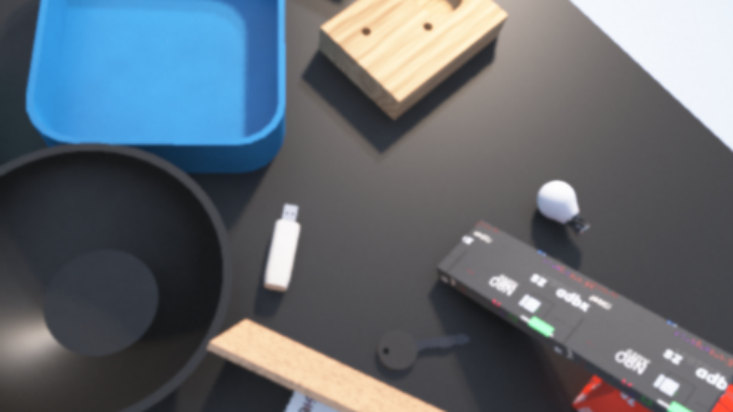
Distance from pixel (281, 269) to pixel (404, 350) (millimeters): 88
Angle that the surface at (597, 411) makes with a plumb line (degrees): 0
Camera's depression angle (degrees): 66
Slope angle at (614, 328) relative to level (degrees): 26
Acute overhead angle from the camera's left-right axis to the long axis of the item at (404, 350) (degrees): 18
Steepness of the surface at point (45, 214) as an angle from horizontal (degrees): 45
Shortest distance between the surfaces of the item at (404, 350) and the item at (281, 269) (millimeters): 64
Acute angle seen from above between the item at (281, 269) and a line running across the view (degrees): 82
